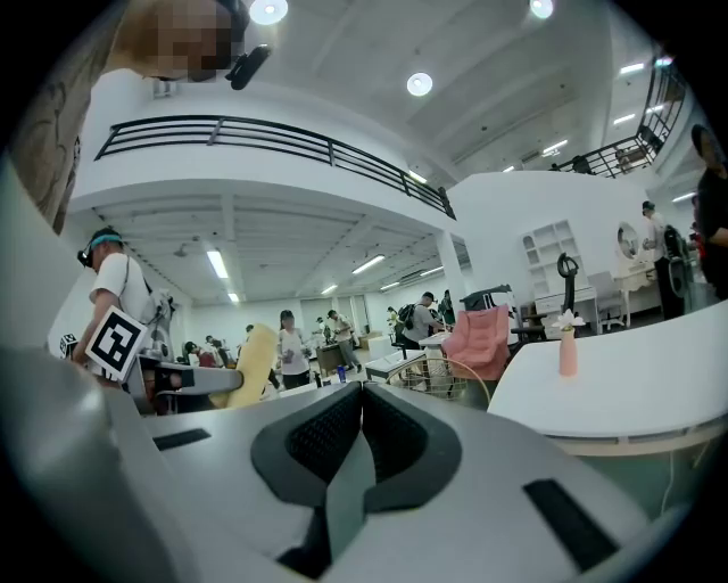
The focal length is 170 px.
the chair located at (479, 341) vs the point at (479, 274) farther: The point at (479, 274)
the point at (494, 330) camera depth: 1.63 m
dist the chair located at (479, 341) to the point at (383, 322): 4.38 m
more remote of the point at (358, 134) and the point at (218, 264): The point at (358, 134)
